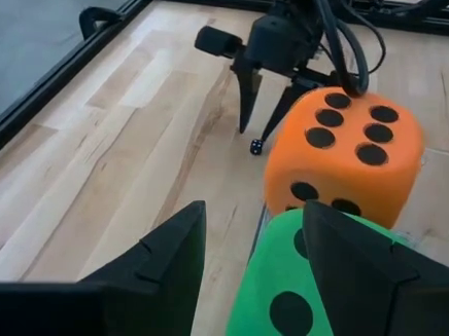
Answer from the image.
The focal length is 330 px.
> Please report the left/right offset of the die seen at <343, 161> from the gripper.
5.2 cm to the right
> Suppose you drive the end effector forward by 5.1 cm. Would you still come up short of the die seen at <343, 161>? Write 1 for yes and 0 for no.
1
